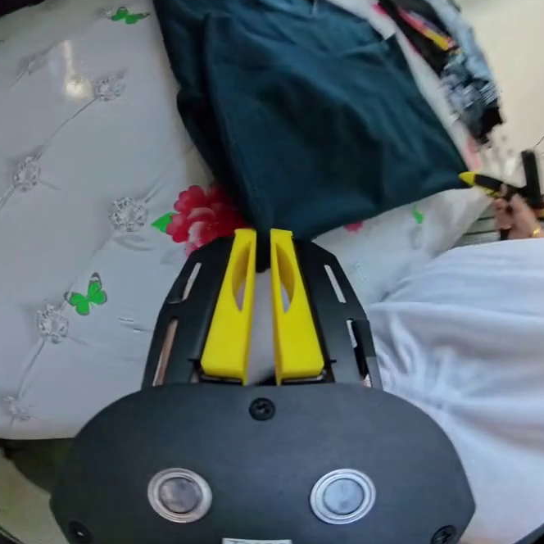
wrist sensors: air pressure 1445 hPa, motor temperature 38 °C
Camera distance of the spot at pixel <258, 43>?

The spot at pixel <258, 43> has a depth from the camera of 7.5 in.

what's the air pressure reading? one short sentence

the air pressure reading is 1445 hPa.

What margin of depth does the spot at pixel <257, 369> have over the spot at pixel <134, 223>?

Taking the spot at pixel <134, 223> as the reference, the spot at pixel <257, 369> is farther away by 2.3 in.

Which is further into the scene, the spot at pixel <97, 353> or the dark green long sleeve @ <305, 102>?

Between the dark green long sleeve @ <305, 102> and the spot at pixel <97, 353>, the one that lies farther from the camera is the dark green long sleeve @ <305, 102>.

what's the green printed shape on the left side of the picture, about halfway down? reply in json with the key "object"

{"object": "butterfly"}

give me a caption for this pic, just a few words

grippers handling dark cloth on a table

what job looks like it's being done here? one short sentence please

a piece of clothing is being folded or straightened out on a table.

